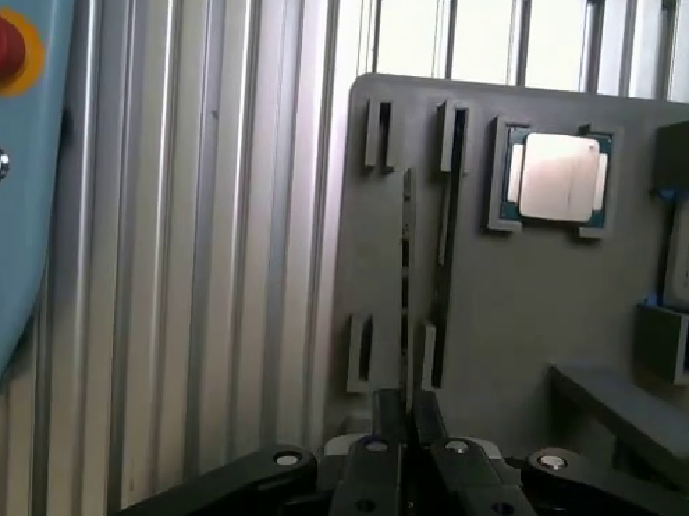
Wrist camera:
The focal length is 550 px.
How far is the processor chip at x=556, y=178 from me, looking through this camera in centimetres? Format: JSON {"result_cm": 26.7}
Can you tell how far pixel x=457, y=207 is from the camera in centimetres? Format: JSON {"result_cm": 25.6}
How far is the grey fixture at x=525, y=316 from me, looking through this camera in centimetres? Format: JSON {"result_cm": 28.5}
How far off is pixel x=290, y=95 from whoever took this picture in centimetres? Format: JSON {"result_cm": 28.8}
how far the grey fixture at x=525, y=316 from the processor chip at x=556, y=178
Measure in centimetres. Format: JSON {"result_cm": 7.3}
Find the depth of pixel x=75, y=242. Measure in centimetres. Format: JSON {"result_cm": 28.9}
